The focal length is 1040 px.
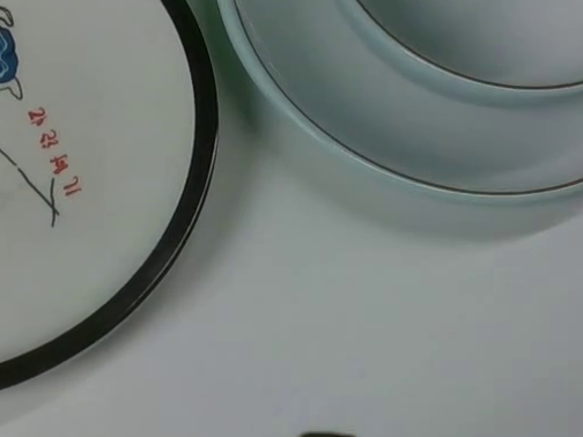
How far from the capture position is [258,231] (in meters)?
0.35

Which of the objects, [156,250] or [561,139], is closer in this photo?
[156,250]

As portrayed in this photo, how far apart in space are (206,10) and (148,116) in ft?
0.18

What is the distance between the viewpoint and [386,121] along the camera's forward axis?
36.1 cm

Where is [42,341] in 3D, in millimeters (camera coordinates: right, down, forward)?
(-75, 37, 313)

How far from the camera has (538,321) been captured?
1.165 ft

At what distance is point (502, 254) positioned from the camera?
362mm

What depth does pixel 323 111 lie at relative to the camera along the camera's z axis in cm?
35.3

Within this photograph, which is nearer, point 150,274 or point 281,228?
point 150,274

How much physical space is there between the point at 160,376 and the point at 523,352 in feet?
0.40

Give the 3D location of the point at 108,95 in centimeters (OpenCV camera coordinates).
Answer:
(-6.2, -4.1, 35.1)

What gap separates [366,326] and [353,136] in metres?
0.06

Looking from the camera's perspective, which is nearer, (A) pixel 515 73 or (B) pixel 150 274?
(B) pixel 150 274

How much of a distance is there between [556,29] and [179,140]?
0.14 m

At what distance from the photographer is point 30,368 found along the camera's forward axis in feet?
0.98

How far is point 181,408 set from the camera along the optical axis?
0.33 m

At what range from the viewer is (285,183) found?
359 mm

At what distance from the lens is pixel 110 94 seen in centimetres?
35.1

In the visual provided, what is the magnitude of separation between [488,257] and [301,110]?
8.2cm

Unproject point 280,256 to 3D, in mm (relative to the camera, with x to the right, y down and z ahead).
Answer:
(-4, 13, 349)

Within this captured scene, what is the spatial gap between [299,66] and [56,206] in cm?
9.6
